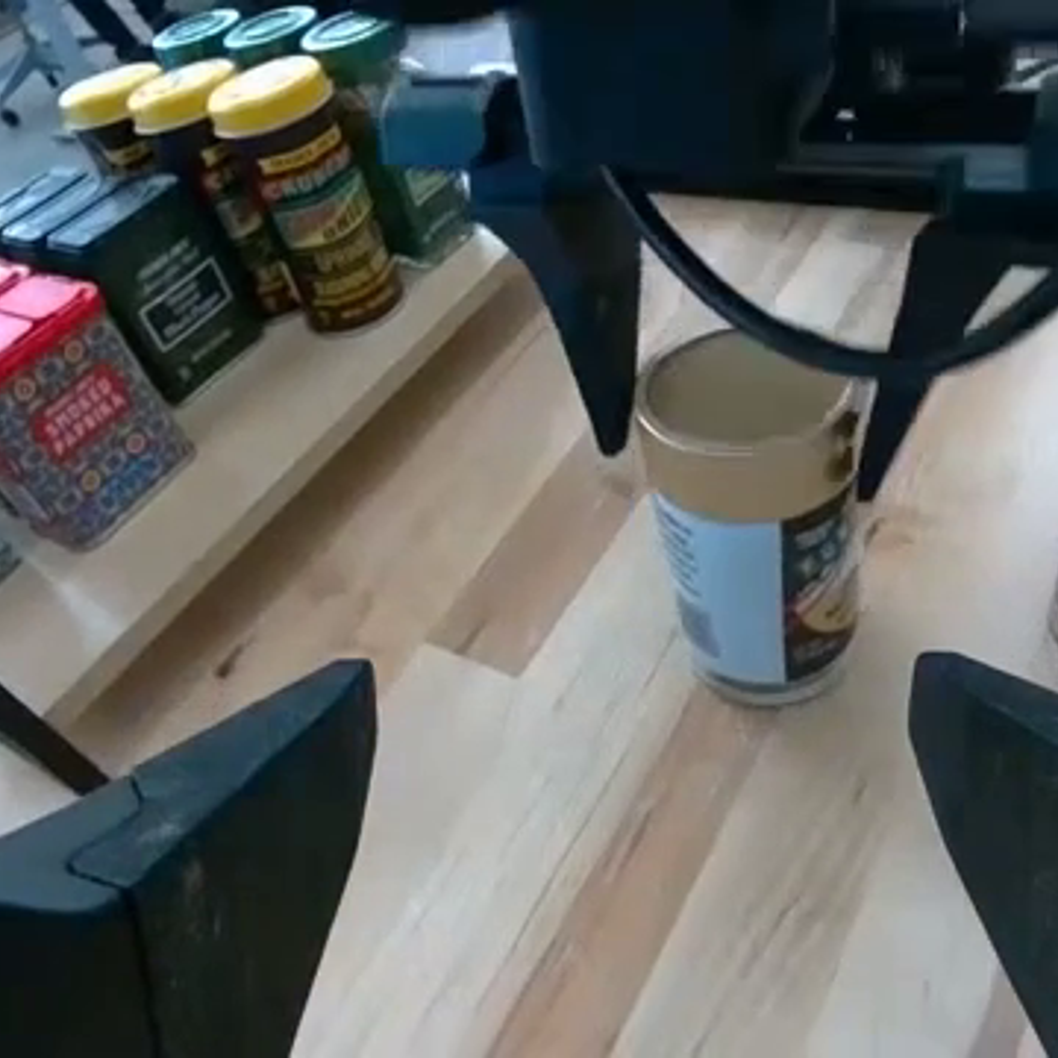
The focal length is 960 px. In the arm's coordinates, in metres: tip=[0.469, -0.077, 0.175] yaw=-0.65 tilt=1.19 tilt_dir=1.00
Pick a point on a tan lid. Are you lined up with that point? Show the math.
Tan lid: at (753, 512)
Going straight down, the gripper lands: below the image
Offset right in the image ≈ 0.028 m
Offset up in the image ≈ 0.117 m
Image right, in the arm's axes = (cos(yaw), sin(yaw)) = (cos(-0.65), sin(-0.65)) = (0.796, -0.605)
Image up, in the arm's axes = (-sin(yaw), cos(yaw)) = (0.605, 0.796)
Move = offset right × image right + offset up × image up = 0.028 × (0.796, -0.605) + 0.117 × (0.605, 0.796) = (0.093, 0.076) m
Target = tip + move = (0.469, -0.077) + (0.093, 0.076) = (0.562, -0.001) m
Distance to move = √(0.093² + 0.076²) = 0.120 m
Lined up (within 0.02 m)? 0.120 ≥ 0.02, so no
